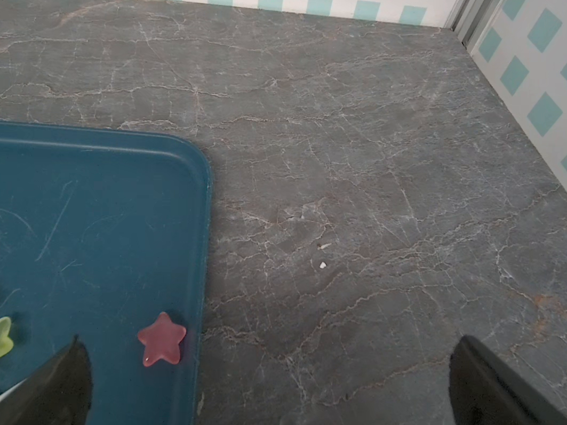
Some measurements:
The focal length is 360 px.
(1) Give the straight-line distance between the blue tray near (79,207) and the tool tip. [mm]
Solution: 161
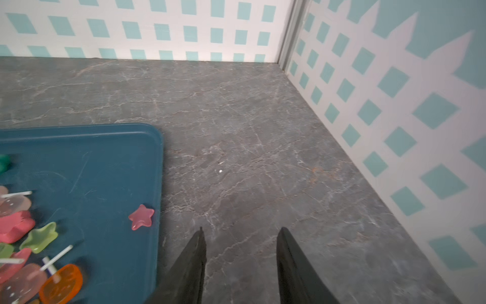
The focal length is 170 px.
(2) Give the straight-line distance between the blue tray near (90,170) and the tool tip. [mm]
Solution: 193
